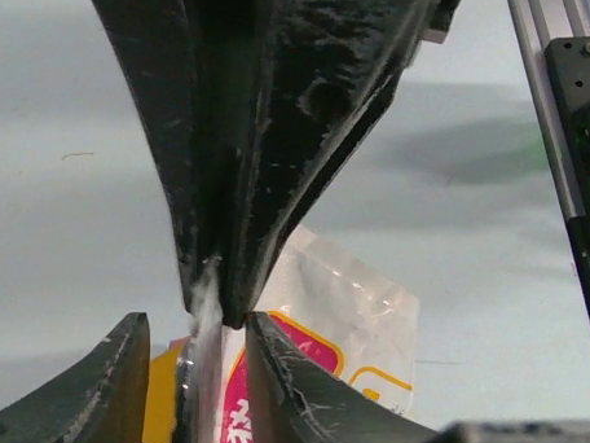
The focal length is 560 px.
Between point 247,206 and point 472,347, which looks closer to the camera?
point 247,206

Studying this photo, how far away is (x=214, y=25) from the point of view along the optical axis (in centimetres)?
9.0

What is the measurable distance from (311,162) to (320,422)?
0.151ft

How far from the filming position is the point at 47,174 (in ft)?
1.501

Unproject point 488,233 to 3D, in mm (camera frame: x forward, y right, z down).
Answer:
(460, 146, 10)

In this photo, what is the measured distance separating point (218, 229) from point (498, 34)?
0.494 meters

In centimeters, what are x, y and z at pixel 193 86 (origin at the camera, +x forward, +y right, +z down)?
(9.7, -1.8, -2.4)

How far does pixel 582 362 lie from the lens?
422 mm

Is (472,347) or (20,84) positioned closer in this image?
(472,347)

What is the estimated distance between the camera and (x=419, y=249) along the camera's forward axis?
451 mm

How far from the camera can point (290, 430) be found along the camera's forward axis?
0.238 feet

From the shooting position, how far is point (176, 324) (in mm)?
409

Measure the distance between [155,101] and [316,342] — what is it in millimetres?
100

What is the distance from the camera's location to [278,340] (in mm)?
117

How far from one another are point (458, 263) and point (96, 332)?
281 mm

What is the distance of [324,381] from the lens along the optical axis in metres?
0.097

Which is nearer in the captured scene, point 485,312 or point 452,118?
point 485,312

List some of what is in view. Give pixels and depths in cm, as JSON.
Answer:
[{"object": "bag", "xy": [353, 332], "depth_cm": 18.1}]
